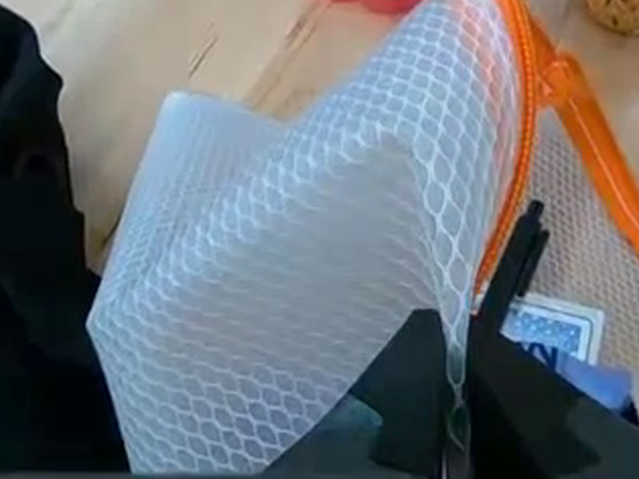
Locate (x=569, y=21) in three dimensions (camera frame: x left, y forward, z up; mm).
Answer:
(-133, 336, 117)

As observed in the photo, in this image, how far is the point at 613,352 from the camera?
0.807ft

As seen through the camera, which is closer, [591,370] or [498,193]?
[498,193]

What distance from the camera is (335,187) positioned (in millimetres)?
114

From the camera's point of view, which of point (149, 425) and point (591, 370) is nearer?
point (149, 425)

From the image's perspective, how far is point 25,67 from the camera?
0.874 ft

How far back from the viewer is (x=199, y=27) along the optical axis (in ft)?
1.194

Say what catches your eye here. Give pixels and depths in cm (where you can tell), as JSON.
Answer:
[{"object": "blue card box", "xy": [558, 344], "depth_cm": 24.9}, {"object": "white mesh pouch", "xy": [323, 242]}]

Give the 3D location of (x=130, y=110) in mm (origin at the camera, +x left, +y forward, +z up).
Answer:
(93, 338, 65)

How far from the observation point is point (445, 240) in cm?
10.0

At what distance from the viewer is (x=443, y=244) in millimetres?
100

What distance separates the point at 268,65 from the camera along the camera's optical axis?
0.344 m

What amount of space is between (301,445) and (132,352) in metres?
0.080

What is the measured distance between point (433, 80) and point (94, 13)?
0.319 m

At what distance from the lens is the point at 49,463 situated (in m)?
0.209

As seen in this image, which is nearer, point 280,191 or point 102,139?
point 280,191

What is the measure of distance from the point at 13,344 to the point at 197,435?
0.115 meters

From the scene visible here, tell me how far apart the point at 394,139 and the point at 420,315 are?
2.9 centimetres
